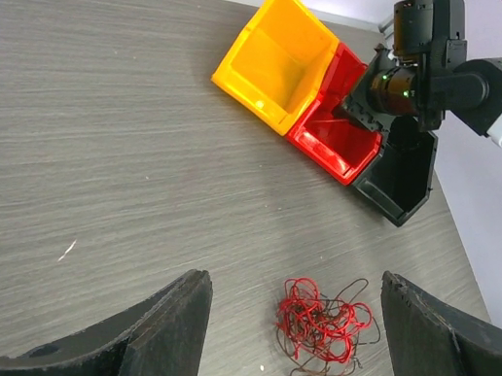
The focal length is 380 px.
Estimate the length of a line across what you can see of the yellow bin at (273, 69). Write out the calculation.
Real span ≈ 12.1 cm
Edges: (243, 31), (317, 89)
Span in the image = √((317 − 243)² + (89 − 31)²) = 94 px
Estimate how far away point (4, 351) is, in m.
0.311
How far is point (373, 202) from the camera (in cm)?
59.7
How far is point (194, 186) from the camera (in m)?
0.454
